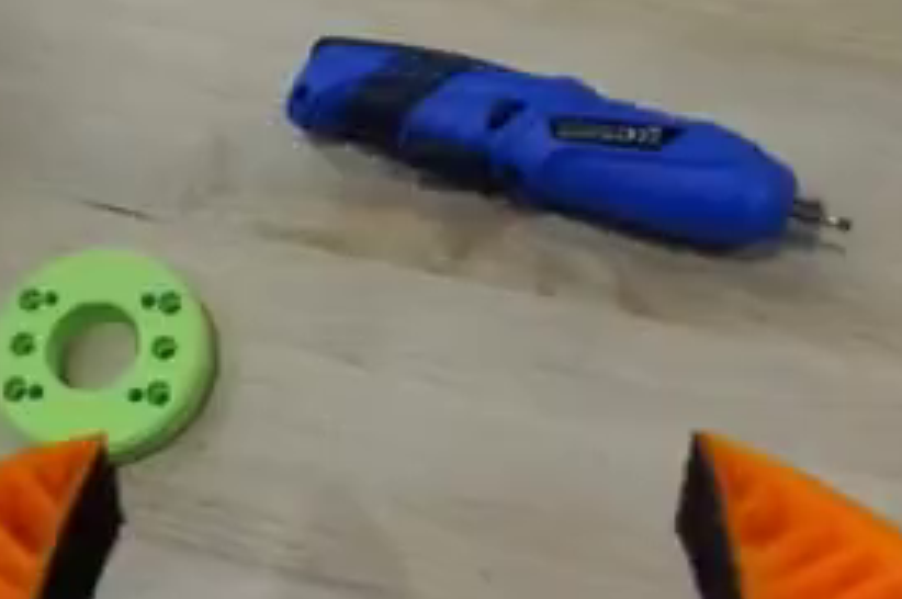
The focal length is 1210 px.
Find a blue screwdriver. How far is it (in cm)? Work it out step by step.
Position in the image: (511, 133)
Edges: (302, 74), (852, 223)
Span in pixels = √((852 − 302)² + (223 − 74)²) = 570 px
Actual span ≈ 23.3 cm
Distance = focal length × actual span / span in pixels = 1210 × 23.3 / 570 = 49.5 cm
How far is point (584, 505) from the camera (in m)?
0.46
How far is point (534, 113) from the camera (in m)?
0.47
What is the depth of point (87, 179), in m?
0.53
